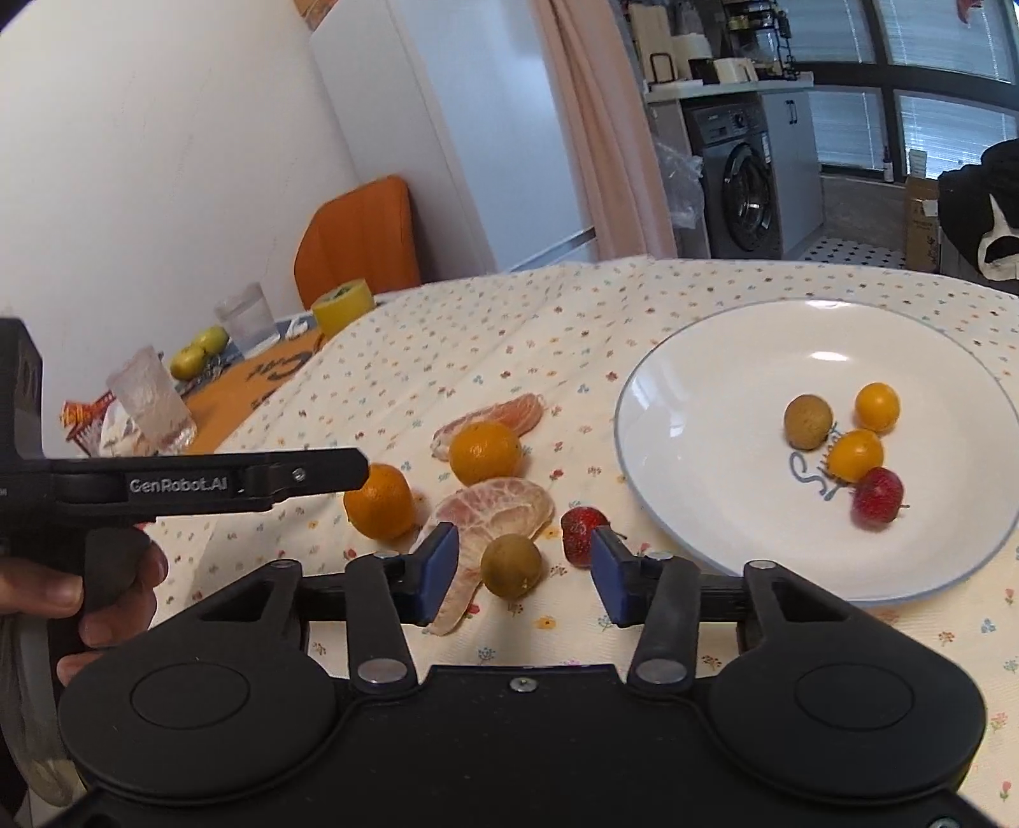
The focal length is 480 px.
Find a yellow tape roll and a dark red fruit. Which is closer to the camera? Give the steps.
Yellow tape roll: at (351, 300), depth ≈ 54.2 cm
Dark red fruit: at (578, 521), depth ≈ 19.5 cm
Comparison: 19.5 < 54.2
Answer: dark red fruit
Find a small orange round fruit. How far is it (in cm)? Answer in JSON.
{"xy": [380, 510], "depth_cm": 23.2}
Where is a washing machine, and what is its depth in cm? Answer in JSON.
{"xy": [726, 133], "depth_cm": 134.5}
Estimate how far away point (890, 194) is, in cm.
163.7
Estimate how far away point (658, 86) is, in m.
1.22
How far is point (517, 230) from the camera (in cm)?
102.1
